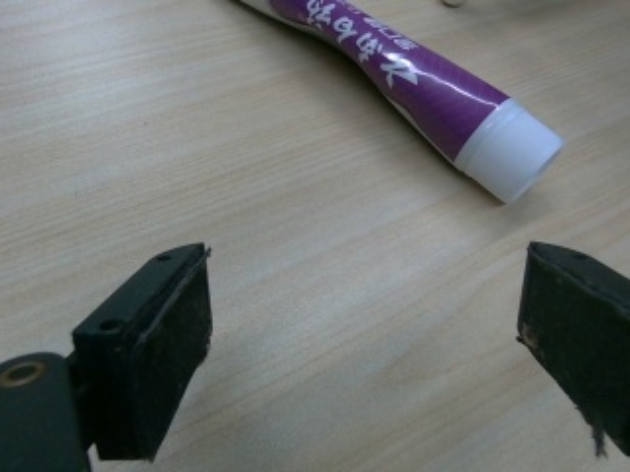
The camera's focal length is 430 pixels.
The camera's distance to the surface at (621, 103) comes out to 19.0 cm.
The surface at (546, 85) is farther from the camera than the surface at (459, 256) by 5.2 cm.
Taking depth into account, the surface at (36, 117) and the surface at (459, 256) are 15.6 cm apart.
